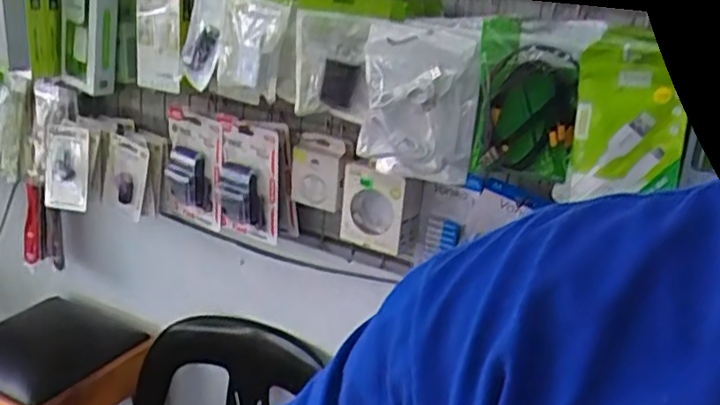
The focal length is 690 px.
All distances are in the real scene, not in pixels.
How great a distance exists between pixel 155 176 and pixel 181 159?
7.2 cm

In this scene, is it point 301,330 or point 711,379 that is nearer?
point 711,379

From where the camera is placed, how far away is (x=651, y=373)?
218mm

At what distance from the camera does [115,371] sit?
1233 mm

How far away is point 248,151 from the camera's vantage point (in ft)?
3.48

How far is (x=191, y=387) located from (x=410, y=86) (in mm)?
783

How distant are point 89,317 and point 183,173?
1.482 ft

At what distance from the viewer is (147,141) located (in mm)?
1163

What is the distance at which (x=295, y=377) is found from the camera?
1.27 metres

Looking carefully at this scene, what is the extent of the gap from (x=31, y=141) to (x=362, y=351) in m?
1.14

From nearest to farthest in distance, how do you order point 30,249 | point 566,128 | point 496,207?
point 566,128 → point 496,207 → point 30,249

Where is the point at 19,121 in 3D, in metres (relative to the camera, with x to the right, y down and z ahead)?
(-0.625, -0.150, 1.269)

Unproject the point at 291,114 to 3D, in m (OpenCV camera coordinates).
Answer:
(-0.102, -0.132, 1.029)

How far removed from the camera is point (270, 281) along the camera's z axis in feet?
4.02

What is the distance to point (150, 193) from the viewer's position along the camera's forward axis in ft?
3.81

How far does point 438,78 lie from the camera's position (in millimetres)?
763

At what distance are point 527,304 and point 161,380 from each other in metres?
1.16

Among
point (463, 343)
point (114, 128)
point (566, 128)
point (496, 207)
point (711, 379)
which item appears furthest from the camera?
point (114, 128)

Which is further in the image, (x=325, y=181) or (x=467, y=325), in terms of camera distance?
(x=325, y=181)

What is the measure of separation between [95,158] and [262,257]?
0.34m

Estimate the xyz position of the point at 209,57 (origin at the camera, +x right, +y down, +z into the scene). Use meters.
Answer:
(-0.211, -0.203, 0.968)

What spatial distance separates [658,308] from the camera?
0.23m
